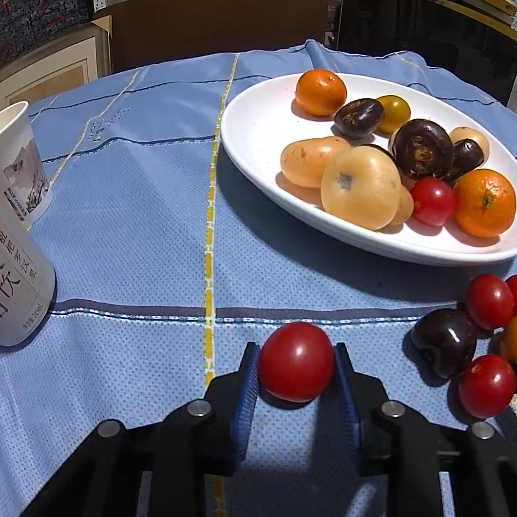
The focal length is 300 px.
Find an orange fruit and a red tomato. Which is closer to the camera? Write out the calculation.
Orange fruit: pixel (484, 194), depth ≈ 14.6 cm
Red tomato: pixel (297, 354), depth ≈ 10.5 cm
Compare the depths: 10.5 < 14.6
Answer: red tomato
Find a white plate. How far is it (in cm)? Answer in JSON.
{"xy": [259, 122], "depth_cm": 21.5}
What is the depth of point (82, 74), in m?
0.70
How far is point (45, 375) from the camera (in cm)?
10.9
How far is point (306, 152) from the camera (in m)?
0.15
